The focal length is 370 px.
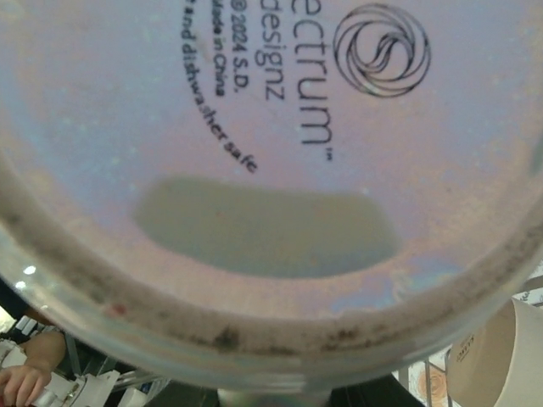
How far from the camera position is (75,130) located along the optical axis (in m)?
0.048

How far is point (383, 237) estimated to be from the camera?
4.6cm

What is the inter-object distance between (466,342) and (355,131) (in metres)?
0.300

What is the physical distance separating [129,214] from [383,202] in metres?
0.033

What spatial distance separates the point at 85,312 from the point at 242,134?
0.030m

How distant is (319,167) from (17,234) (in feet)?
0.128

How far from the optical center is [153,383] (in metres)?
0.918

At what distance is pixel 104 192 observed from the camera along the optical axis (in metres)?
0.047

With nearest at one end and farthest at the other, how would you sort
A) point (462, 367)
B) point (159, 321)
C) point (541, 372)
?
point (159, 321) → point (541, 372) → point (462, 367)

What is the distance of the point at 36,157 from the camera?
0.048m

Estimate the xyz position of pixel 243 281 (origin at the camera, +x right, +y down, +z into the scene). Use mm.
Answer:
(-4, 10, 46)

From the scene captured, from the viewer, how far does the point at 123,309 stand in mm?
45

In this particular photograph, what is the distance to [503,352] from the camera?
239 mm

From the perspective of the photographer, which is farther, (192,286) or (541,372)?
(541,372)

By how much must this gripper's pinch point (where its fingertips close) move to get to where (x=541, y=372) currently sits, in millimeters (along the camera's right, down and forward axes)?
(171, 74, 134)

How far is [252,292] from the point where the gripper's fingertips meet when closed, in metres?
0.055

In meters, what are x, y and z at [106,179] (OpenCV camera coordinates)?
(-0.021, -0.003, 0.047)

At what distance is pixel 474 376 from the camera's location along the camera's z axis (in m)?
0.245

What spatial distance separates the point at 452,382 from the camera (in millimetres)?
283

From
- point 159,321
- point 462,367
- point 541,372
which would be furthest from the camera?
point 462,367

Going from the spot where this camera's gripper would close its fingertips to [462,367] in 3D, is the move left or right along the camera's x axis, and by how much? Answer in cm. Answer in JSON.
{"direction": "right", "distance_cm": 14.2}

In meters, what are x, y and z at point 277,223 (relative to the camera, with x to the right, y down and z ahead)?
(0.001, 0.002, 0.045)

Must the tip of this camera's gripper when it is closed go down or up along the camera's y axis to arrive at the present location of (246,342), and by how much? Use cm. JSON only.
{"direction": "up", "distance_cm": 1.7}

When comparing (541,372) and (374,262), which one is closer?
(374,262)

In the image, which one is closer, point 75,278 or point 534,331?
point 75,278

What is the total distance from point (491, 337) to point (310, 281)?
262mm
